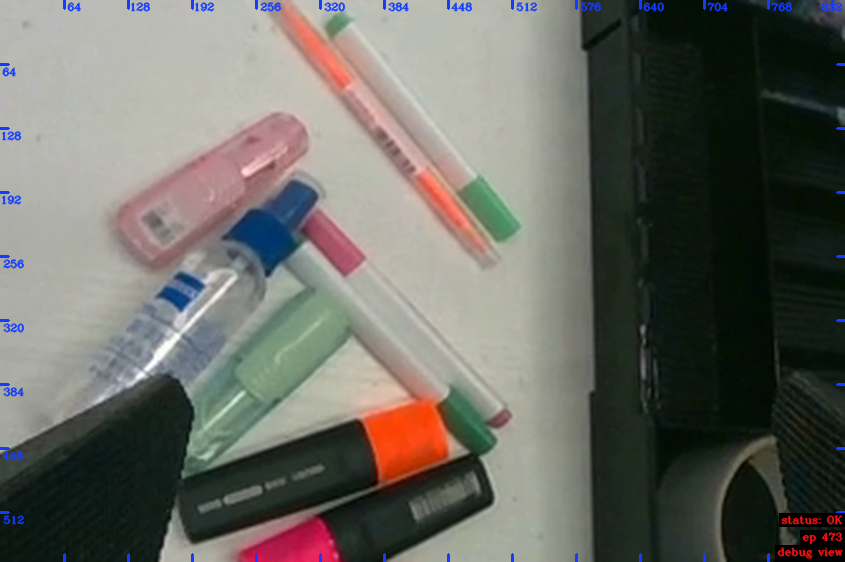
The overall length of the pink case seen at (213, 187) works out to nine centimetres.
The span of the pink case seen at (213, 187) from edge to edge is three centimetres.
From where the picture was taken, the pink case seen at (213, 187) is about thirty-seven centimetres away.
